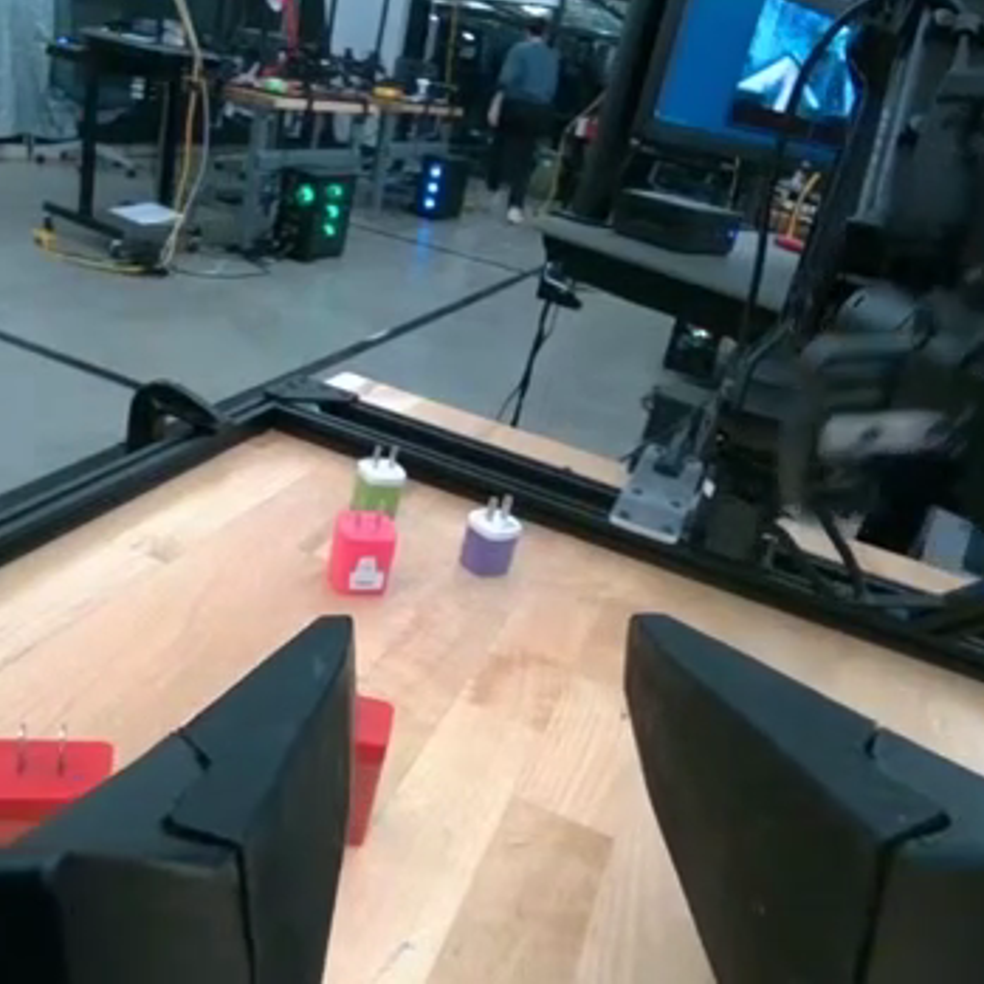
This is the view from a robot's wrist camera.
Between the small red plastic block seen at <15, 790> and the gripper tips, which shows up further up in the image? The gripper tips are further up in the image.
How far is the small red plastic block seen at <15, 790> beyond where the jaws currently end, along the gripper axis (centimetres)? The small red plastic block seen at <15, 790>: 14.6 cm.
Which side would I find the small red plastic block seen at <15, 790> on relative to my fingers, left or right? Hmm, left.
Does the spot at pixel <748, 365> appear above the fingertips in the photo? Yes.
